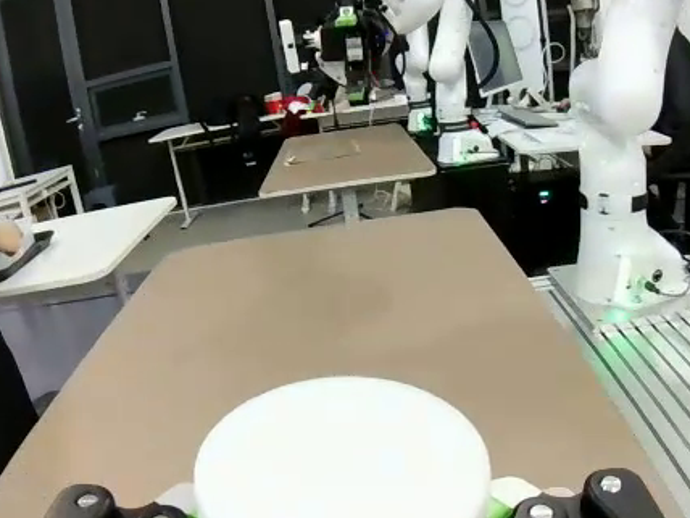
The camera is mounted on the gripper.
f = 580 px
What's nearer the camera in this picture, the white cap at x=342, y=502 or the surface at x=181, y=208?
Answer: The white cap at x=342, y=502.
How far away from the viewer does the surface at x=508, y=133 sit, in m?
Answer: About 2.138 meters.
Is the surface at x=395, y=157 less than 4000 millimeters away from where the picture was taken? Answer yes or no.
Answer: Yes.
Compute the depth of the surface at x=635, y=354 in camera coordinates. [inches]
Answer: About 30.2 inches.
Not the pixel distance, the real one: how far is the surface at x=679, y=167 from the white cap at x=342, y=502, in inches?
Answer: About 98.8 inches.
